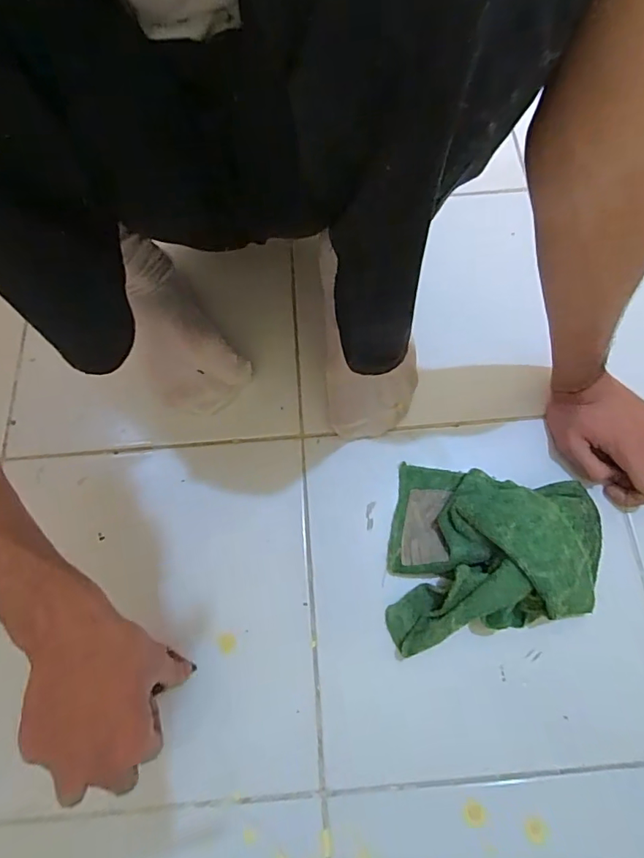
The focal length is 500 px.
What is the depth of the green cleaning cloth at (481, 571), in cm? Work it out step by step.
Opposite edges: (386, 563), (599, 563)
True size ≈ 18.2 cm
Size in the image = 599 - 386 = 213 px
Depth = focal length * true size / size in the image = 500 * 18.2 / 213 = 42.7 cm
